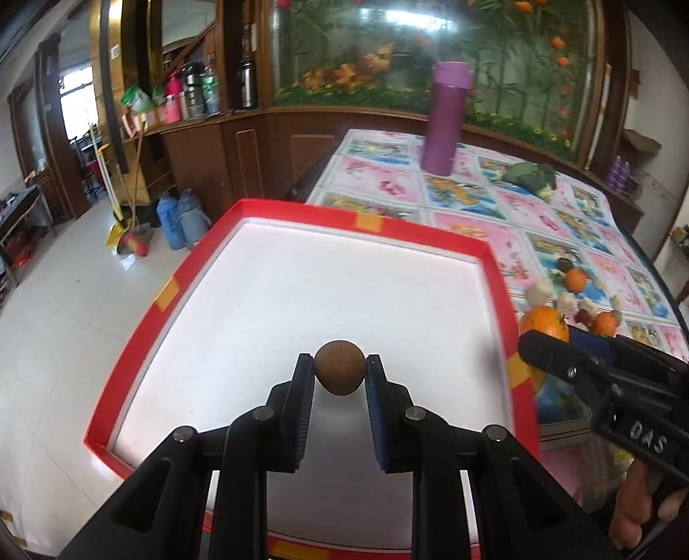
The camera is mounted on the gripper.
**For this image, is the point at (318, 187) less than 80 cm away from the camera? True or false?**
true

**How far into the scene is the point at (231, 108), counting from the camera? I need it in centimeters. Roughly is fine.**
~119 cm

**how far away is the point at (231, 108) from the point at (128, 381)
I need it in centimeters. Roughly is fine.**
~155 cm

**Compare the depth of the point at (287, 337) and the point at (233, 146). Which is farther?**
the point at (233, 146)

**Judging by depth only, is the point at (365, 158) nearer to the viewer than the point at (159, 168)? True or false?**
true

**distance from camera to the point at (128, 381)? I need it in centimeters. Roughly is fine.**
~13 cm

